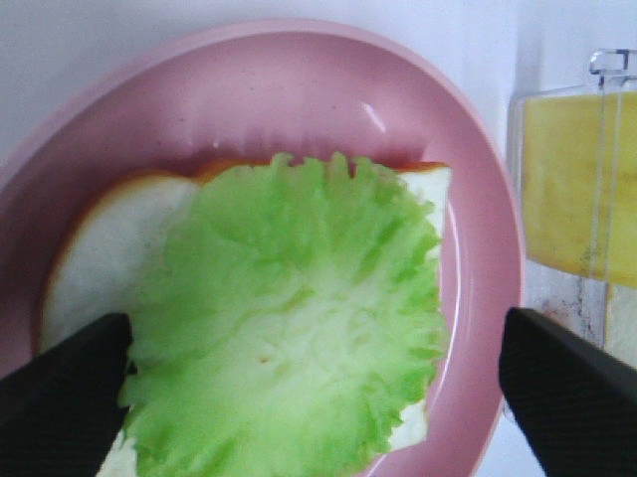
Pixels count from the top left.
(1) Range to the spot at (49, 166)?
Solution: 110mm
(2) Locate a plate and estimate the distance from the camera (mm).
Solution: (299, 79), 153mm
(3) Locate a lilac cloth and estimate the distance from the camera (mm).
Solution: not in frame
